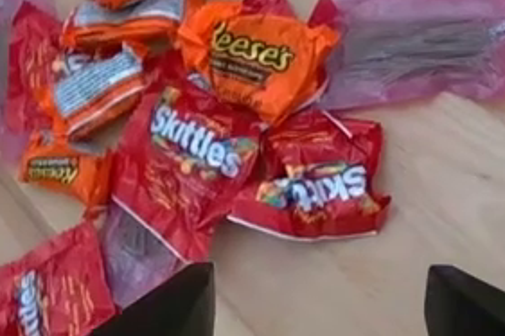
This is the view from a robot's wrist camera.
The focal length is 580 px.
### If the image were rotated a full 360 degrees, which side would the pinkish-mauve wrapper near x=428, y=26 be on, right or left?
right

### If a tool sweeps the orange packet near x=256, y=53 leftward in the camera image, does the orange packet near x=256, y=53 get closer to the pinkish-mauve wrapper?
no

